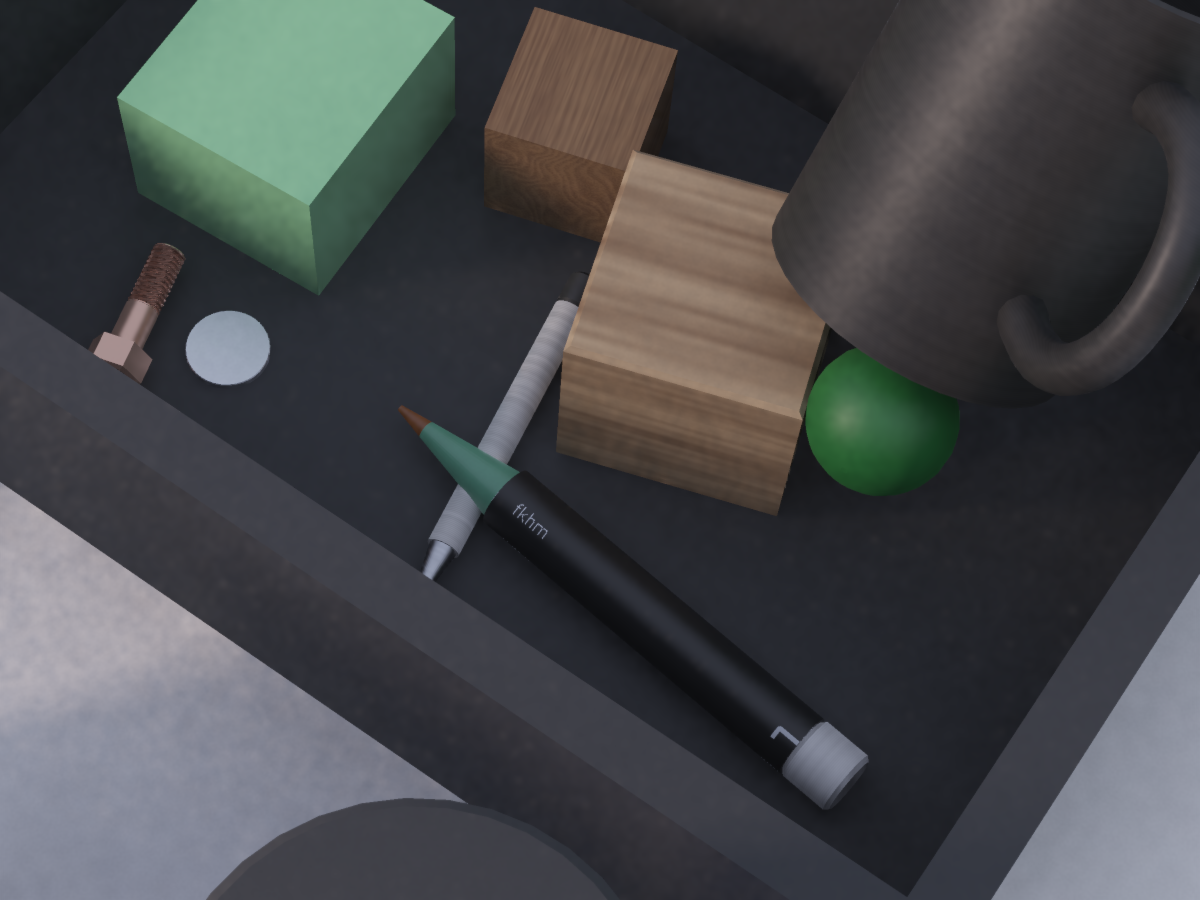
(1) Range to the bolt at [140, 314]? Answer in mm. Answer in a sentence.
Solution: Seen from the camera, the bolt at [140, 314] lies at a depth of 587 millimetres.
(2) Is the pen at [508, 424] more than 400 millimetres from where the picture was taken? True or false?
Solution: true
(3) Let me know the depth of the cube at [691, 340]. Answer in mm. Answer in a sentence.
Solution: The cube at [691, 340] has a depth from the camera of 543 millimetres.
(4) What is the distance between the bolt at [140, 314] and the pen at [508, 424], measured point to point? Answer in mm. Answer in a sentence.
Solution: Taking depth into account, the bolt at [140, 314] and the pen at [508, 424] are 87 millimetres apart.
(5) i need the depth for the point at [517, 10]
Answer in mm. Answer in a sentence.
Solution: The camera is separated from the point at [517, 10] by 638 millimetres.
